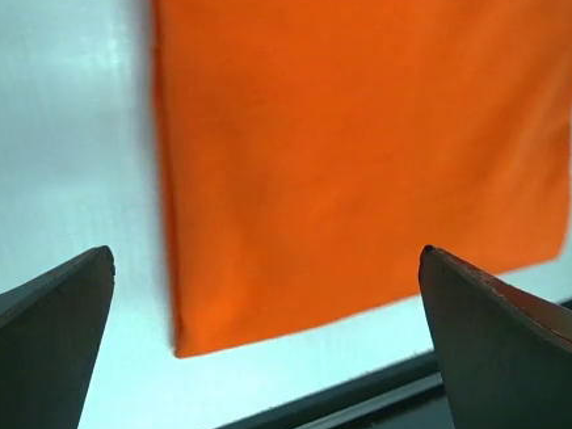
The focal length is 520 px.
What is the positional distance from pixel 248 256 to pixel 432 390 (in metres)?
0.194

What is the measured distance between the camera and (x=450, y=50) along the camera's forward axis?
0.779 ft

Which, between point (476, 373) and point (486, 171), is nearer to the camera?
point (476, 373)

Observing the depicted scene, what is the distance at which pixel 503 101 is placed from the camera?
0.263 metres

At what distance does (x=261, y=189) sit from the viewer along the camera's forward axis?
0.220 meters

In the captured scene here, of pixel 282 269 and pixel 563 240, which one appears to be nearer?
pixel 282 269

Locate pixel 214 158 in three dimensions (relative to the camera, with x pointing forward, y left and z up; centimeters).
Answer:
(20.7, 2.9, 2.3)

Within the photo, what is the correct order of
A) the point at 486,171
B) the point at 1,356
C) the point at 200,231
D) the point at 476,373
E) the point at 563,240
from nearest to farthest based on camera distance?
1. the point at 1,356
2. the point at 476,373
3. the point at 200,231
4. the point at 486,171
5. the point at 563,240

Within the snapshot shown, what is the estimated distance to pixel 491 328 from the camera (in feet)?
0.343

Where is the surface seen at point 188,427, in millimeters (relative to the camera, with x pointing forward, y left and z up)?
(269, 51, -111)

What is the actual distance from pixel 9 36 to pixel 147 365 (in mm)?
157

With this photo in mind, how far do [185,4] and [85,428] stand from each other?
0.198 meters

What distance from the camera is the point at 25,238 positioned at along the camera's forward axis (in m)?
0.206

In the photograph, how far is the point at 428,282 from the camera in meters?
0.146

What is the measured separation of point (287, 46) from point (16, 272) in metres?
0.145

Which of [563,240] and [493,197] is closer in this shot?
[493,197]

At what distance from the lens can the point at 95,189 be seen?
0.212 meters

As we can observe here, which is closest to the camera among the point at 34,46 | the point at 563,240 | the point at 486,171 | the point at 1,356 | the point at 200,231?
the point at 1,356

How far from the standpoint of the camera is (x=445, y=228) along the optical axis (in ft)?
0.879

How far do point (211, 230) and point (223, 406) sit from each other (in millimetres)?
111

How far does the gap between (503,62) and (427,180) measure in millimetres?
71

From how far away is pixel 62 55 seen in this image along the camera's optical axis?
0.191m

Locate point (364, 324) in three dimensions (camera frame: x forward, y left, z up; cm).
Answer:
(30.2, -4.5, -6.4)
